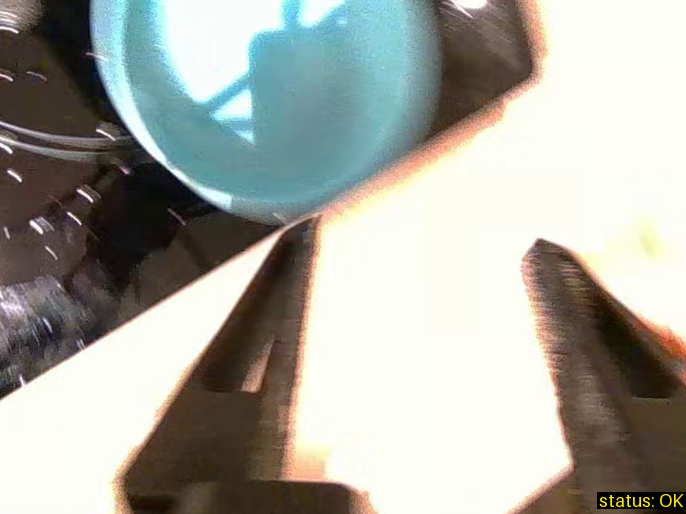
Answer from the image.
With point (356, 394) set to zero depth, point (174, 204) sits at -5.9 centimetres.
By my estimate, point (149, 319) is 27.8 centimetres from the camera.
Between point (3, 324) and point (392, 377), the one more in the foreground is point (3, 324).
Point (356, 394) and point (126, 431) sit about 13.4 centimetres from each other.
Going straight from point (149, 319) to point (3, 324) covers 6.6 centimetres.
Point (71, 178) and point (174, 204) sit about 4.8 centimetres from each other.
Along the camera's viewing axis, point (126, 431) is 28.0 centimetres out.
